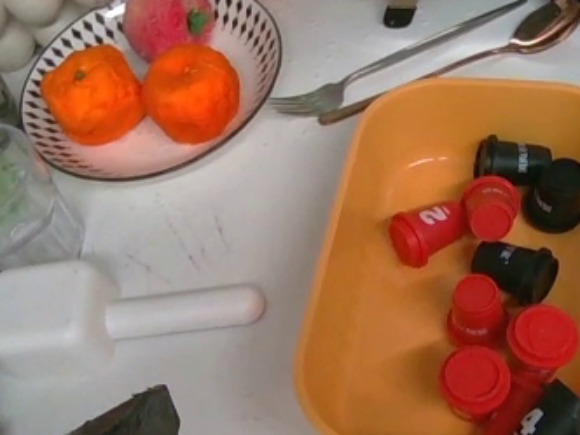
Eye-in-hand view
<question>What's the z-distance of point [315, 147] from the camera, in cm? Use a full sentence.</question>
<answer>Point [315, 147] lies at roughly 51.0 cm from the camera.</answer>
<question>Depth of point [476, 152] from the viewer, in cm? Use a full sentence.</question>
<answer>In camera coordinates, point [476, 152] has a depth of 46.1 cm.</answer>
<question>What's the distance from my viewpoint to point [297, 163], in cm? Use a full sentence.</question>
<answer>Relative to the camera, point [297, 163] sits at a depth of 50.4 cm.</answer>
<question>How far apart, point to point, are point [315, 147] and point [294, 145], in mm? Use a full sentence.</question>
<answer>As the crow flies, point [315, 147] to point [294, 145] is 16 mm.</answer>
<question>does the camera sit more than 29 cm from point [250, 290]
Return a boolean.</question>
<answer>True</answer>
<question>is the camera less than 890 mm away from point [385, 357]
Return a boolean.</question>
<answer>True</answer>
